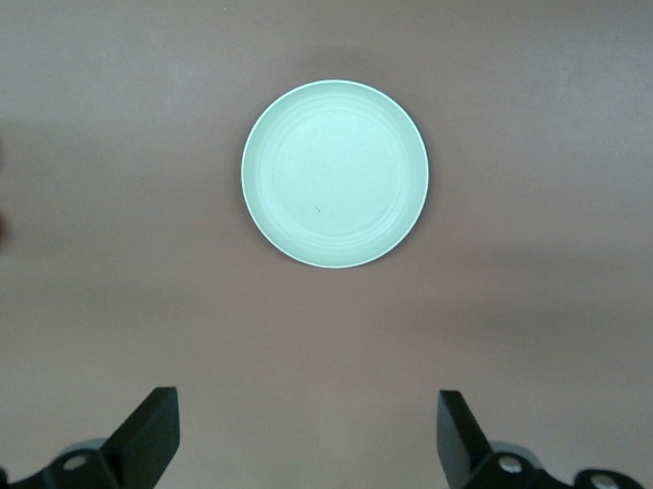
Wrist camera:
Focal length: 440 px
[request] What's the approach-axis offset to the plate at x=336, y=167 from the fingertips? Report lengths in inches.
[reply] 15.6
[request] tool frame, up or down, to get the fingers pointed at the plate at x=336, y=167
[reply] up
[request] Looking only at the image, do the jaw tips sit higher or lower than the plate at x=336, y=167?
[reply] lower
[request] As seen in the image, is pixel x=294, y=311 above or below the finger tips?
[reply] above
